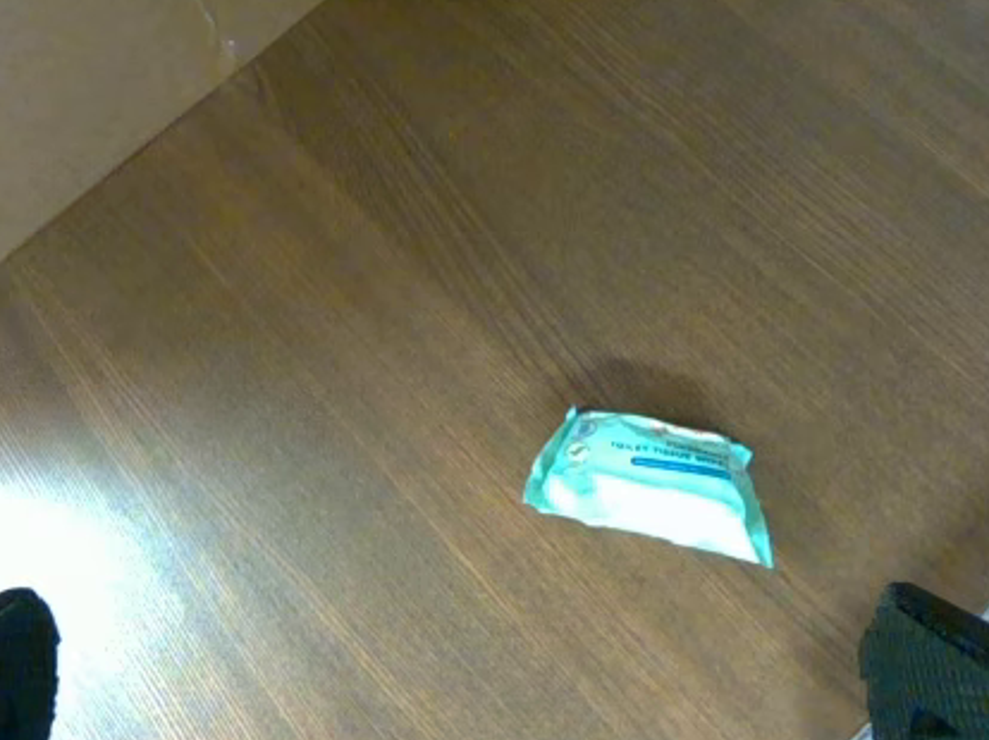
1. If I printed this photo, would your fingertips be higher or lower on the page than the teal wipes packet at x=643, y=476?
lower
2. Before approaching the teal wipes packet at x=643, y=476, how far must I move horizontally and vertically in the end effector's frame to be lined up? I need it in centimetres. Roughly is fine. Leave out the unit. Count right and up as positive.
(8, -15)
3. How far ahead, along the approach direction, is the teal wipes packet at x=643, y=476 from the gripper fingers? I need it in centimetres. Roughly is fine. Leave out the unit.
25
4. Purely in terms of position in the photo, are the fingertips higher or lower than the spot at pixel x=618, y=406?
lower
